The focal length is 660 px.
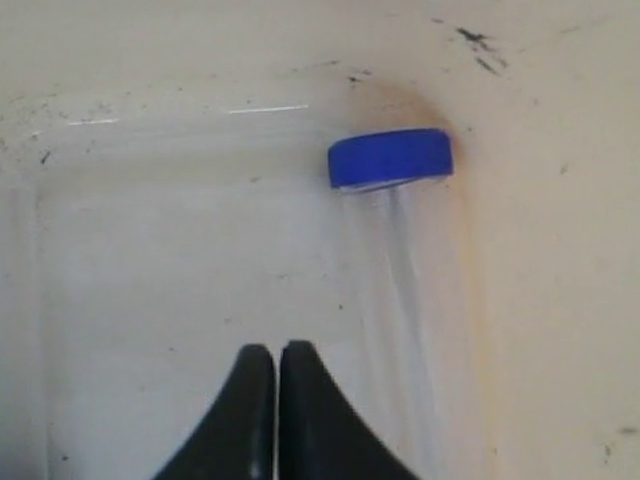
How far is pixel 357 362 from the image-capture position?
0.20 meters

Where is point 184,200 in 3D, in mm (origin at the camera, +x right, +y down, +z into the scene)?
(-41, -12, 195)

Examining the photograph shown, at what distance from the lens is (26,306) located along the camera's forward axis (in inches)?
7.51

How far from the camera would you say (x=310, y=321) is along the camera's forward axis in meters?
0.20

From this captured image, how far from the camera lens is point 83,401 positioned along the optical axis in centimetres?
19.4

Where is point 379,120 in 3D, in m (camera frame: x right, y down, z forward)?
(0.018, -0.037, 0.205)

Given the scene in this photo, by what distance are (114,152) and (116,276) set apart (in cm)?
3.7

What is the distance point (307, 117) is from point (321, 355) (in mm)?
73

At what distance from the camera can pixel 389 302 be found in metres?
0.21

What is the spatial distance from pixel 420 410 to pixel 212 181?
9.5cm

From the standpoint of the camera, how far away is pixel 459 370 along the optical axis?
20.9 centimetres

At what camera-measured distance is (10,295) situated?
0.622 ft

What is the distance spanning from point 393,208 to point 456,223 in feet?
0.07

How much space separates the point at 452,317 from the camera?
0.21 metres

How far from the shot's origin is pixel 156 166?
19.3 centimetres

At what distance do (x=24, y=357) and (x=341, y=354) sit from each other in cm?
9.4

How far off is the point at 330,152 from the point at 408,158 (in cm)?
2.5

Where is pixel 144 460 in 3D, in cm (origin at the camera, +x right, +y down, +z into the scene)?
(-5.2, 6.6, 19.7)
